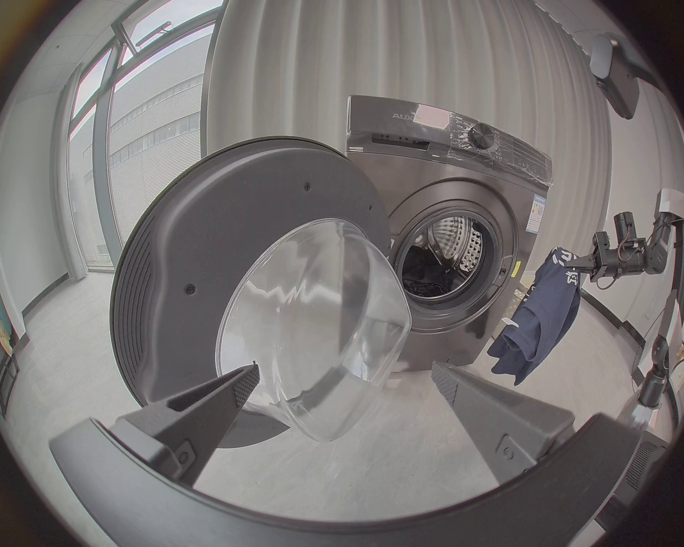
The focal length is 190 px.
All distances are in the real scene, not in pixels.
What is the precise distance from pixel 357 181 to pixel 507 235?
0.475m

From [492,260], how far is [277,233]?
1.843ft

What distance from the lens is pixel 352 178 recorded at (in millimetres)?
207

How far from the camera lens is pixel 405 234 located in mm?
417

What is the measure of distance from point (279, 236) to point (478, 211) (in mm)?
468

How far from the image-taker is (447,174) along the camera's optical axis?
1.108ft

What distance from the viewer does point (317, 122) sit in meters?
0.692

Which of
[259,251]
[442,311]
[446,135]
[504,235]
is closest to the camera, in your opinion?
[259,251]

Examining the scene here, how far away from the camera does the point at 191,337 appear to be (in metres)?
0.109

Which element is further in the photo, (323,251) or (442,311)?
(442,311)

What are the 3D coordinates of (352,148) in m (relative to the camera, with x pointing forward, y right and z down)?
(0.328, 0.021, -0.249)

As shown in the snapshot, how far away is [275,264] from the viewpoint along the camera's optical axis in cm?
16.1

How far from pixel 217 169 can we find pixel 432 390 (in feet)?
2.706

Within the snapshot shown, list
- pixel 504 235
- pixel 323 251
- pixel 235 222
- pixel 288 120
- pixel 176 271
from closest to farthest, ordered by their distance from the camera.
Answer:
pixel 176 271, pixel 235 222, pixel 323 251, pixel 504 235, pixel 288 120

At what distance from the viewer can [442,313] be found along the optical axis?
52.0cm

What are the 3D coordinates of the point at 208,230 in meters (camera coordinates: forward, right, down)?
(0.101, -0.085, -0.027)

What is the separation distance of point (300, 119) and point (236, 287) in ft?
2.971

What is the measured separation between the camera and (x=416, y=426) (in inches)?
18.44

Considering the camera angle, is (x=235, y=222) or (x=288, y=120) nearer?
(x=235, y=222)

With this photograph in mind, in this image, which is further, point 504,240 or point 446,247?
point 446,247

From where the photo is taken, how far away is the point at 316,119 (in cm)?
68.5

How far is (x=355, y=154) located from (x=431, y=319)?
500 millimetres

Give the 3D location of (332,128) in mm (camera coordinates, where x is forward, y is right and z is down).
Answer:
(706, -40, -658)
